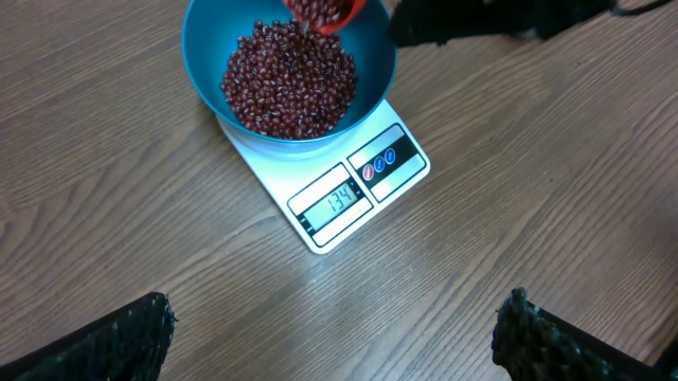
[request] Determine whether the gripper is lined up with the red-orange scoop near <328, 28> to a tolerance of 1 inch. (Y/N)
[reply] N.
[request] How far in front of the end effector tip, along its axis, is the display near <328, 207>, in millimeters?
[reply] 219 millimeters.
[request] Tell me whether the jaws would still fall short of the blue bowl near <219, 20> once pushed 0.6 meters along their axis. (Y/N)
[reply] N.
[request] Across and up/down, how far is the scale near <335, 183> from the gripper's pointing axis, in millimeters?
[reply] 5 millimeters left, then 68 millimeters down.
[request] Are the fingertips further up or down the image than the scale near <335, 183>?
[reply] Down.
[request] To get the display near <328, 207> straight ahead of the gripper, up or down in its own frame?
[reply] Down.
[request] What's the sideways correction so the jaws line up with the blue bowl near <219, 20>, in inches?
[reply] 4.1 inches left.
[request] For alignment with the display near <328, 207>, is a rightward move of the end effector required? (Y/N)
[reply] N.
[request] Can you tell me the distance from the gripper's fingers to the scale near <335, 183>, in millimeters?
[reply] 242 millimeters.
